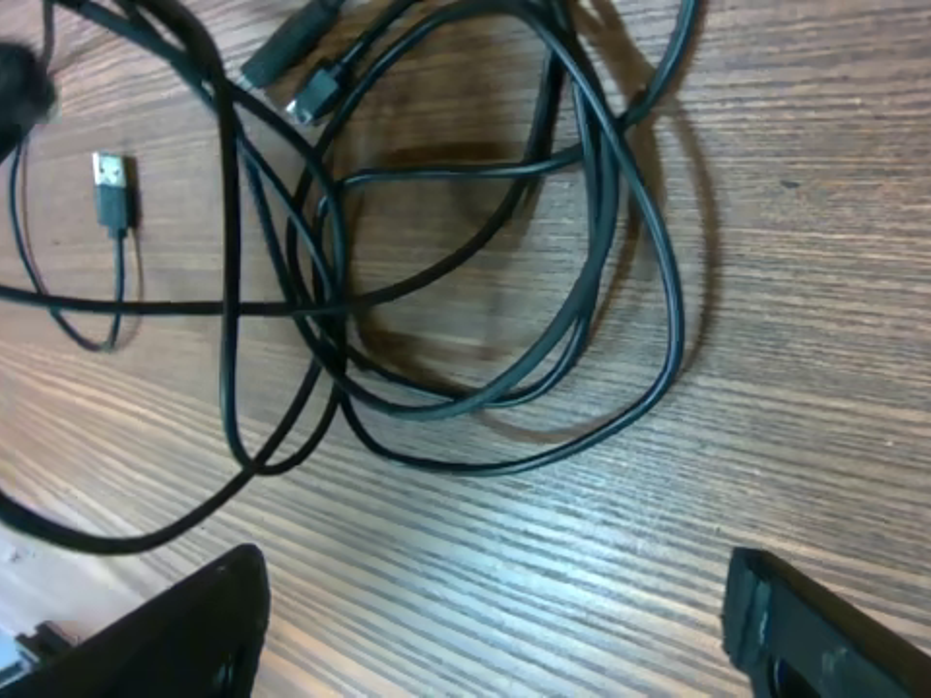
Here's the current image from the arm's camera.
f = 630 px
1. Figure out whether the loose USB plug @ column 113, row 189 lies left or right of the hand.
In the photo, the loose USB plug @ column 113, row 189 is found to the left of the gripper.
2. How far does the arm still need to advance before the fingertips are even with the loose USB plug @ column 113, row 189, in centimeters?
The forward distance from the fingertips along the tool axis to the loose USB plug @ column 113, row 189 is 19.1 centimeters.
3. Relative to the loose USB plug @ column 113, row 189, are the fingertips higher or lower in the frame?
The fingertips are lower in the frame.
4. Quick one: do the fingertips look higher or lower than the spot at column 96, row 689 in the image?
In the image, the fingertips appear higher than the spot at column 96, row 689.
